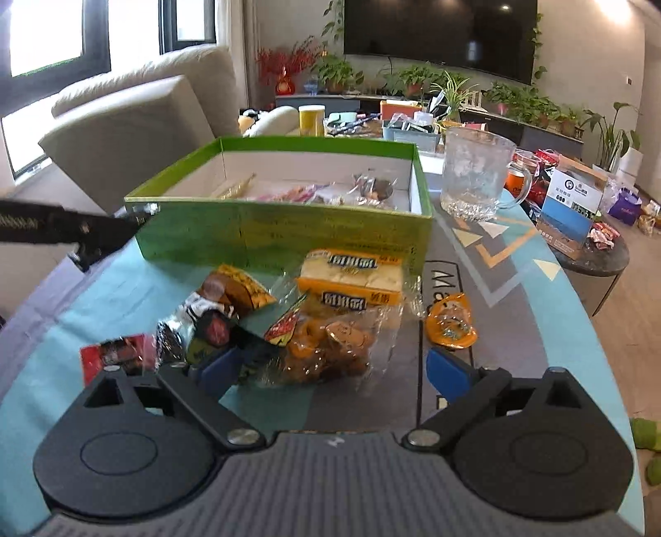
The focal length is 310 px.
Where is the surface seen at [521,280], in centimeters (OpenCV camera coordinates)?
(17.8, 0.5, 25.2)

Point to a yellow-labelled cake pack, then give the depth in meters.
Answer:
(351, 275), 0.200 meters

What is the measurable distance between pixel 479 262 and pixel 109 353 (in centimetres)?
31.9

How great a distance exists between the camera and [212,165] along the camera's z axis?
383 mm

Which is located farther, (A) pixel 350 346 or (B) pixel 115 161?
(B) pixel 115 161

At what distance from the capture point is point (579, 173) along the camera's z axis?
1.647 feet

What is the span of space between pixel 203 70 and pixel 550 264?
0.704 m

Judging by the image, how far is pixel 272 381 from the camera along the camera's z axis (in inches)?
6.43

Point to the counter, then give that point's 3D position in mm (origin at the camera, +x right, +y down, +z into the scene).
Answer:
(504, 331), at (130, 43, 205)

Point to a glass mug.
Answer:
(475, 178)

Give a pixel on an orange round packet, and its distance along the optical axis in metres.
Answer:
(450, 320), 0.194 metres

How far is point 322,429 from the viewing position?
0.152m

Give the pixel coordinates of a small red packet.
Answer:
[110,355]

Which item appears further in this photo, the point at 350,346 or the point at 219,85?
the point at 219,85

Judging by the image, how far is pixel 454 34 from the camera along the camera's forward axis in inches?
66.72

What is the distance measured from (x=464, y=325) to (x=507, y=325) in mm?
51

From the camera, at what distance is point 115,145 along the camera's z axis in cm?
54.0

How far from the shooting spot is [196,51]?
487 mm

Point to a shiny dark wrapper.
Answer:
(198, 320)

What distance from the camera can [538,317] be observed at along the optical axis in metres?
0.214

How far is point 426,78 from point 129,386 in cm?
253.4

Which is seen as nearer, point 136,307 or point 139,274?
point 136,307

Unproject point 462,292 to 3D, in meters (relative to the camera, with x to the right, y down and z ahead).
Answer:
(0.107, 0.014, 0.241)
